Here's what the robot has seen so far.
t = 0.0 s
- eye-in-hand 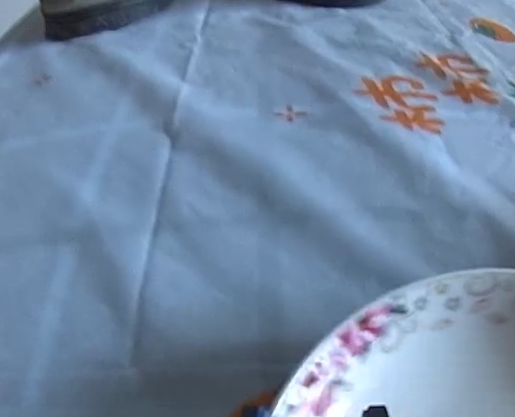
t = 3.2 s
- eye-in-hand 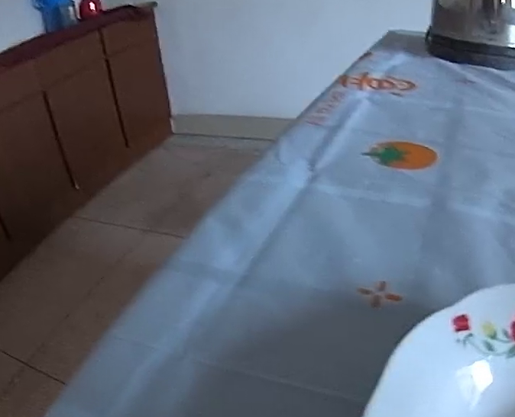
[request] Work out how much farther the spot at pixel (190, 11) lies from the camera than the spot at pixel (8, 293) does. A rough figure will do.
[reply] roughly 62 centimeters
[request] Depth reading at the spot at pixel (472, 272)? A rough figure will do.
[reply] roughly 23 centimeters
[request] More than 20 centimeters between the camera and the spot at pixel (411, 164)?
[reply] yes
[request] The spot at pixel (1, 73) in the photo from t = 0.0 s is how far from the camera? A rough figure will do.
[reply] roughly 43 centimeters
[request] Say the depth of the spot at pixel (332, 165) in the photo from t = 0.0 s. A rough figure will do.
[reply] roughly 27 centimeters
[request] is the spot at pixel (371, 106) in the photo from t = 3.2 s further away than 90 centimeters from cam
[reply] no
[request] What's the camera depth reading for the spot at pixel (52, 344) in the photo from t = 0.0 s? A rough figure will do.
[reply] roughly 19 centimeters
